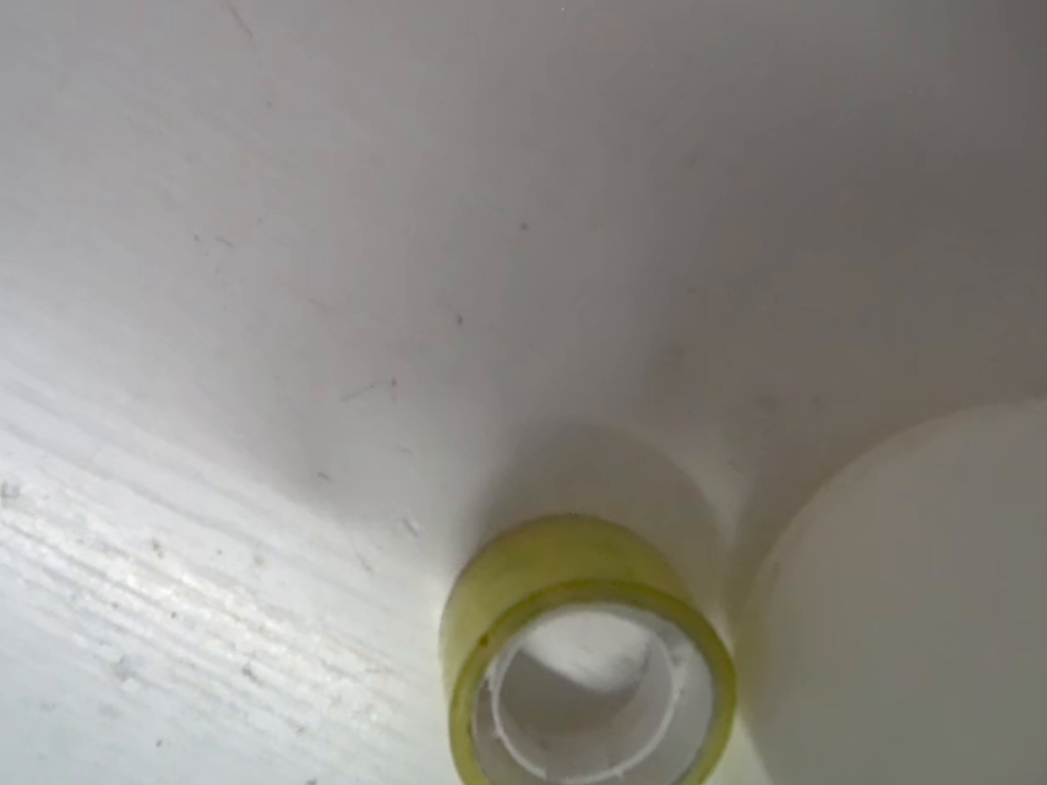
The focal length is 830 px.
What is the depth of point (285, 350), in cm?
11.7
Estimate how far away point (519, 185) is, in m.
0.113
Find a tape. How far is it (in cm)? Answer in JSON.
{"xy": [584, 663], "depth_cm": 13.6}
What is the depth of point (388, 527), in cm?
12.6
